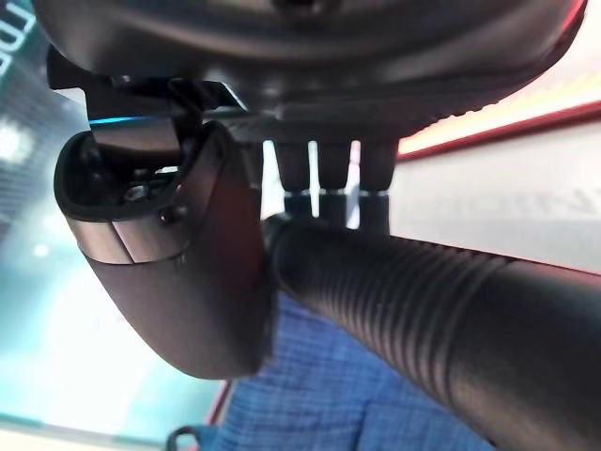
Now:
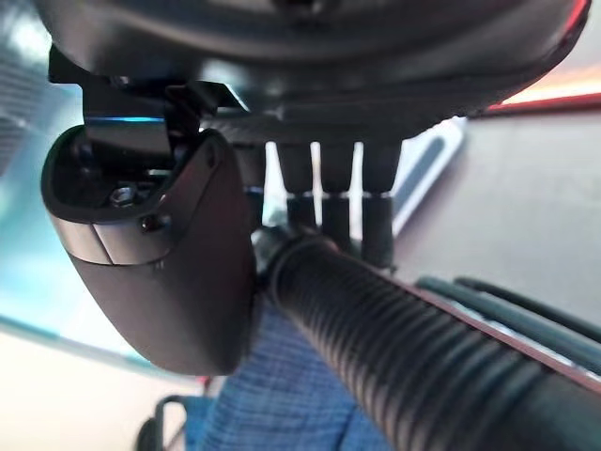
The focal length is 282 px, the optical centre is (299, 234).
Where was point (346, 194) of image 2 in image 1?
[343, 192]
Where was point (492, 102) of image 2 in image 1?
on the gripper
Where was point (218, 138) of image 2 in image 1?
on the gripper
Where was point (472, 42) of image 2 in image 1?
on the gripper
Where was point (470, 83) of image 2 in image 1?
on the gripper
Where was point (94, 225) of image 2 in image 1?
moved
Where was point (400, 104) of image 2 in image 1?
on the gripper
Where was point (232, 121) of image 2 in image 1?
on the gripper
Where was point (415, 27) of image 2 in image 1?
on the gripper
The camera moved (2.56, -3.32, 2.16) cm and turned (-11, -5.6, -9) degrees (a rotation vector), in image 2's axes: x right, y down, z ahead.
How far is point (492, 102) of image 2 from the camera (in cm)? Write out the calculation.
Same point in image 1: it moves with the camera, so can't triangulate
Estimated depth: about 6.7 cm
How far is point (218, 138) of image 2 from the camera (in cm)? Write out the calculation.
Same point in image 1: it moves with the camera, so can't triangulate
Estimated depth: about 6.4 cm
